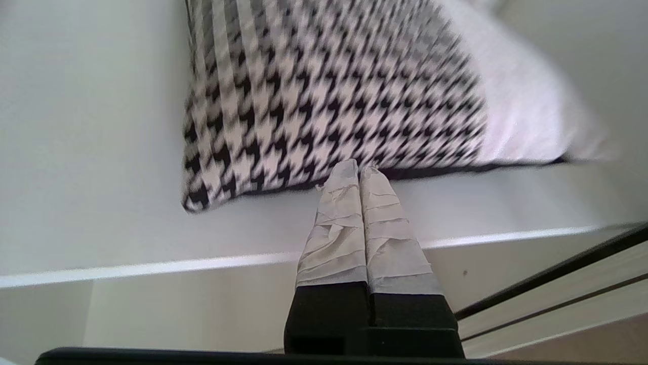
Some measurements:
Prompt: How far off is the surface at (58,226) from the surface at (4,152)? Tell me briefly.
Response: The distance separating the surface at (4,152) and the surface at (58,226) is roughly 7.9 cm.

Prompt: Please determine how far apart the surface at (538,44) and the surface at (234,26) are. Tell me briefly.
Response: The straight-line distance between the surface at (538,44) and the surface at (234,26) is 60.4 cm.

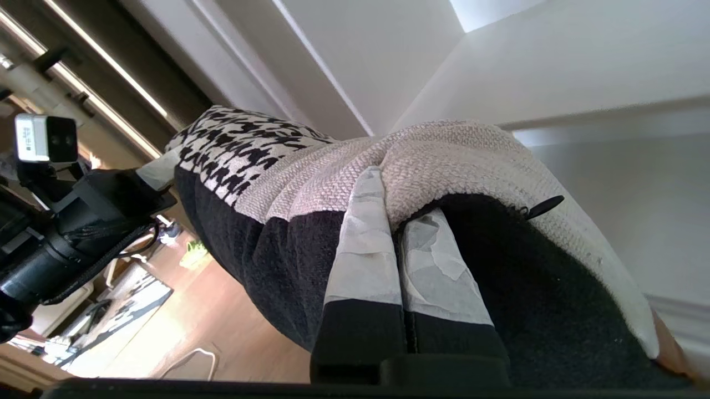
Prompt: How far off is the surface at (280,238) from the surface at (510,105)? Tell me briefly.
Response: The distance separating the surface at (510,105) and the surface at (280,238) is roughly 55.6 cm.

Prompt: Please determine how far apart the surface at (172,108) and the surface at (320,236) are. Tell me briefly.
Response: The straight-line distance between the surface at (172,108) and the surface at (320,236) is 82.2 cm.

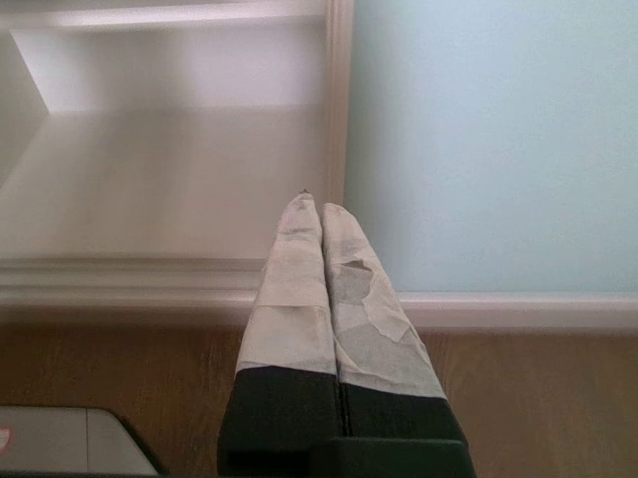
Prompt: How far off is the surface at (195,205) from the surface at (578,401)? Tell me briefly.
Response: The distance separating the surface at (578,401) and the surface at (195,205) is roughly 77.8 cm.

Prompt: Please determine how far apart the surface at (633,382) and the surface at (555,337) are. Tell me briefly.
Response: The straight-line distance between the surface at (633,382) and the surface at (555,337) is 13.4 cm.

